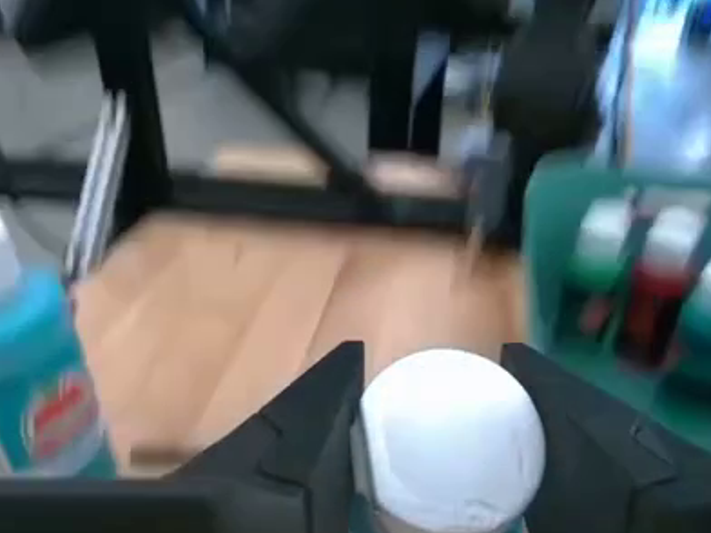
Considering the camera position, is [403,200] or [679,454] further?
[403,200]

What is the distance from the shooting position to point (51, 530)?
0.04 metres

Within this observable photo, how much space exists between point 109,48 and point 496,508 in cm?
51.3

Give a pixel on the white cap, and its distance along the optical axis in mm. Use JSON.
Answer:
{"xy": [447, 437], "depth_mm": 81}

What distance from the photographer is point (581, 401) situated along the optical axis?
7.8cm

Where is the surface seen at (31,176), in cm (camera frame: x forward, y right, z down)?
(60.0, -32.1, -8.9)

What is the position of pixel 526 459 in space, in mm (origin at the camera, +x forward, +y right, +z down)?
(79, 24, 26)

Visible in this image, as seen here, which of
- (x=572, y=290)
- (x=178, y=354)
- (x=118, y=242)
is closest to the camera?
(x=572, y=290)

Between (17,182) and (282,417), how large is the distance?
2.031 feet

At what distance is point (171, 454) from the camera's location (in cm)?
32.0

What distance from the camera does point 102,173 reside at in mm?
502

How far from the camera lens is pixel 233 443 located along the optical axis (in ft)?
0.22

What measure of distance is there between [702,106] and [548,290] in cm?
431.8

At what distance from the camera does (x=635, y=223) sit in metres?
0.35

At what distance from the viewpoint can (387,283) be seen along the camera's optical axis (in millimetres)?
467

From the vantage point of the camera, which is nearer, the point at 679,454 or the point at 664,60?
the point at 679,454

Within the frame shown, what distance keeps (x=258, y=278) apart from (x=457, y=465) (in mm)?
404

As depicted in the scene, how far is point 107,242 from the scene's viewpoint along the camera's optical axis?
0.50 meters
